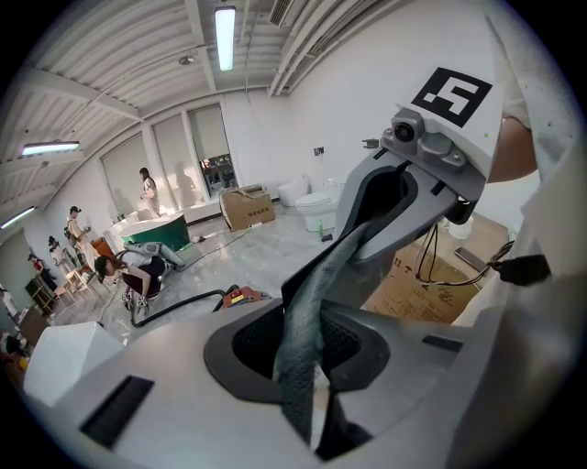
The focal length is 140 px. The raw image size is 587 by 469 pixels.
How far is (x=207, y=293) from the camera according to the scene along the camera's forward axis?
3.636ft

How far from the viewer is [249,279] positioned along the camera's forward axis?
127.4 cm

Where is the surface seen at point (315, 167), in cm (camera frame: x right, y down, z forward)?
(45.9, -130.0, 258.3)

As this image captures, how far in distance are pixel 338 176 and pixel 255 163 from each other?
1.947 m

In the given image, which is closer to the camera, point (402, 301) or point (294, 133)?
point (402, 301)

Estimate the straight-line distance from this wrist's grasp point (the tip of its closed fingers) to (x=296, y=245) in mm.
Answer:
1569

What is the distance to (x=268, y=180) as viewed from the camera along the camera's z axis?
3.208 metres

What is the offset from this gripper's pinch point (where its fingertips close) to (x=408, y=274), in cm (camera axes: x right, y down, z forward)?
(49.2, 12.9, 37.3)

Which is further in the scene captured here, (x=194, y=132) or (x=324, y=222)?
(x=194, y=132)

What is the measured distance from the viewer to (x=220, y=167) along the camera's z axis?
2.844 meters

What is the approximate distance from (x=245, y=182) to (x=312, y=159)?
160.3 cm

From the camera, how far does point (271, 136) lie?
9.114 feet

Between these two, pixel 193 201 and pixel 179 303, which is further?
pixel 193 201

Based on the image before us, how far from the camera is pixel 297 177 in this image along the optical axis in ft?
10.303

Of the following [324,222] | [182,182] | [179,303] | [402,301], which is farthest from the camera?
[182,182]

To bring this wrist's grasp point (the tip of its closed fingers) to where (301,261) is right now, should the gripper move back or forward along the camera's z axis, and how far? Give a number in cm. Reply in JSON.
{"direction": "forward", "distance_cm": 131.4}

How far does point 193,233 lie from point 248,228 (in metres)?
1.327

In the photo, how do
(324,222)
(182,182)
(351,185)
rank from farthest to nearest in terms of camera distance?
(182,182) → (324,222) → (351,185)

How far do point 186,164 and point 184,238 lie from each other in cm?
178.5

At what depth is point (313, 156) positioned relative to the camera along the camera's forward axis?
99.67 inches

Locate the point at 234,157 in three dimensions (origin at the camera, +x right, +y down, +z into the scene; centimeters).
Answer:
(-130.4, -168.6, 273.9)

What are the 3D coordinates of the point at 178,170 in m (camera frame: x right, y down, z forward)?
(-2.595, -1.401, 2.463)

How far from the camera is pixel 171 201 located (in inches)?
101.26

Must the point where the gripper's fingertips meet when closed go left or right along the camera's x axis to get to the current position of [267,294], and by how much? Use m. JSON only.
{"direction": "left", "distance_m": 0.148}

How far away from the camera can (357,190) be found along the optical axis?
0.123m

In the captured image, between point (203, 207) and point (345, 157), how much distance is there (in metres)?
3.136

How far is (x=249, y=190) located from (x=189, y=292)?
208.1 centimetres
